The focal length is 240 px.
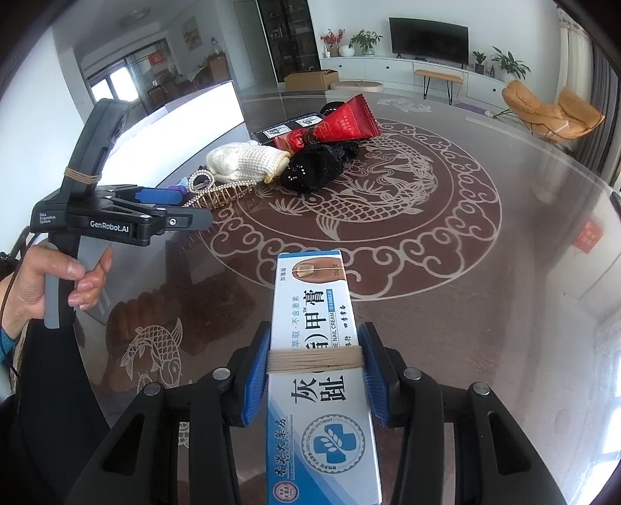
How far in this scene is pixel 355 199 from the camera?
218 mm

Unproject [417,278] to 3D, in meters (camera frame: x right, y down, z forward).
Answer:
(0.072, 0.008, 0.159)

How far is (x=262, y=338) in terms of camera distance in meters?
0.100

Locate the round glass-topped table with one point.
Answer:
(446, 272)

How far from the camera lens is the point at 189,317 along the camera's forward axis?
170 millimetres

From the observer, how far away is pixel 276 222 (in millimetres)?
215

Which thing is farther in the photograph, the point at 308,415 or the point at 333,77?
the point at 333,77

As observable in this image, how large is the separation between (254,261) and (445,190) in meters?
0.198

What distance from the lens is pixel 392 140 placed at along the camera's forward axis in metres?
0.281

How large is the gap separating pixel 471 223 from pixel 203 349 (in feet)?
0.803

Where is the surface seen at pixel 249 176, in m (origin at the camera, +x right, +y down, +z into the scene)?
(-0.072, -0.099, 0.241)

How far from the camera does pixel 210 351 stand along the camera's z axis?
0.496 feet

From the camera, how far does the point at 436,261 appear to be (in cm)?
16.4

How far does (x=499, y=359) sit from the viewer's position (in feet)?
0.369

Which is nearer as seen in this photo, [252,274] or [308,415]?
[308,415]

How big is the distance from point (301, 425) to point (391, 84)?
303.2 centimetres

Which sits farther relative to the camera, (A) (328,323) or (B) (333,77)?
(B) (333,77)

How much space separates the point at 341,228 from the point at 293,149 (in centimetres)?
11.6
